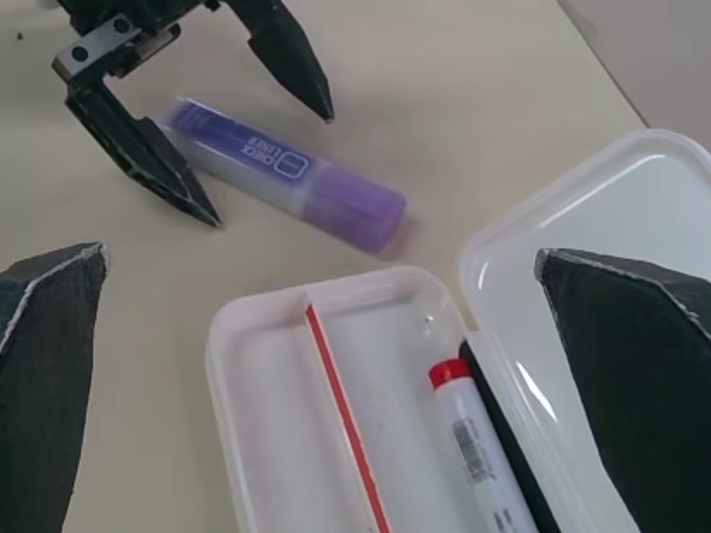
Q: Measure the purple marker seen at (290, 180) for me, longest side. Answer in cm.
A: 11.2cm.
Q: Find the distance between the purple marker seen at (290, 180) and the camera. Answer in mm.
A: 284mm.
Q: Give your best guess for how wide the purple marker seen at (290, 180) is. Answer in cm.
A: 2.5cm.
